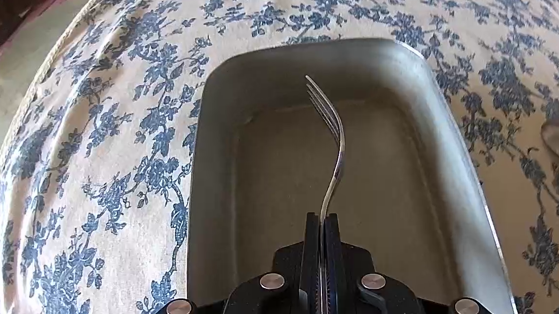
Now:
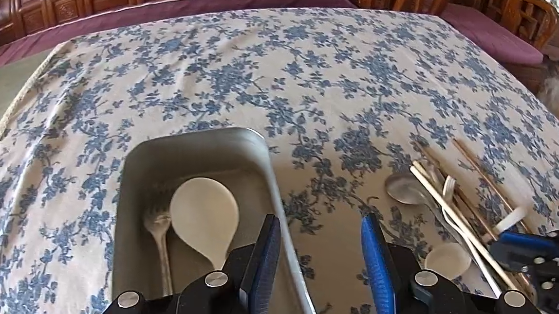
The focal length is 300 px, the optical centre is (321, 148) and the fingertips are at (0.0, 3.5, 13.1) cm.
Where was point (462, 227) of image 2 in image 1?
out of view
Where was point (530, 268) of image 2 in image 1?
out of view
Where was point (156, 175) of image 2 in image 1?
[250, 105]
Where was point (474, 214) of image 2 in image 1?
out of view
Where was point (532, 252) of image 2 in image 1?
out of view
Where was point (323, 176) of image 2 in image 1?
[475, 115]
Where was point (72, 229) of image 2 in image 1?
[126, 184]
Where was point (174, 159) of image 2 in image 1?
[278, 82]
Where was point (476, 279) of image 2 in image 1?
out of view
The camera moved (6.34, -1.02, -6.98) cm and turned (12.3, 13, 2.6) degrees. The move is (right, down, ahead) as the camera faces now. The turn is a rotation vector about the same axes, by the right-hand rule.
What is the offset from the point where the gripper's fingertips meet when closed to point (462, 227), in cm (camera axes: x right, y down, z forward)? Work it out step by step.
Match in image 1: out of view, so can't triangulate
Estimated depth ≈ 24.1 cm
Right of the camera ≈ 12.6 cm
Down from the camera ≈ 7.1 cm
Offset = (right, down, depth) − fingertips = (12.6, 7.1, 24.1) − (0.0, 3.5, 13.1) = (12.6, 3.6, 11.0) cm
Would closing now pinch that exact spot? no
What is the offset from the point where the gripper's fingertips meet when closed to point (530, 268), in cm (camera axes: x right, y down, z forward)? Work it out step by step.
Match in image 1: out of view, so can't triangulate
Estimated depth ≈ 16.5 cm
Right of the camera ≈ 15.1 cm
Down from the camera ≈ 8.7 cm
Offset = (right, down, depth) − fingertips = (15.1, 8.7, 16.5) − (0.0, 3.5, 13.1) = (15.1, 5.2, 3.4) cm
Would closing now pinch that exact spot? no
